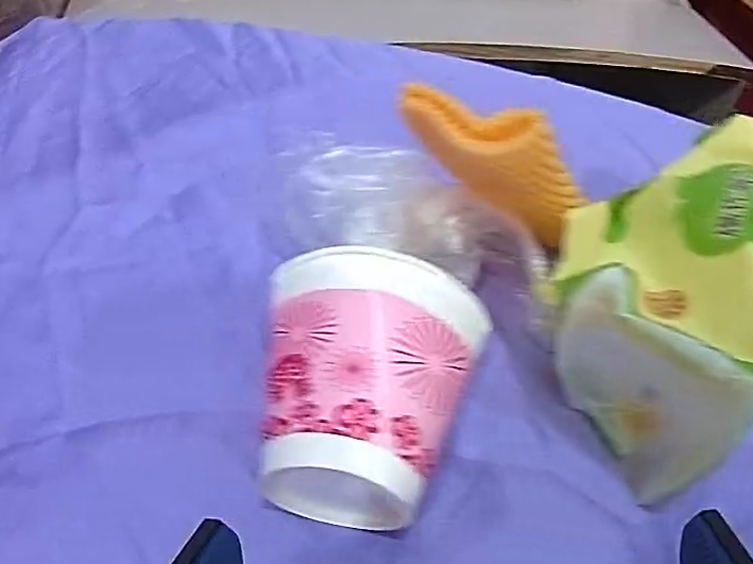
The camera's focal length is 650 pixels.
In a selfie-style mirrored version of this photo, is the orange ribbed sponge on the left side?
Yes.
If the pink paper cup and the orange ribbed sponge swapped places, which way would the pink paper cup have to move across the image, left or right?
Right.
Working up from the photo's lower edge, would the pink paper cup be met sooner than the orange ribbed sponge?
Yes.
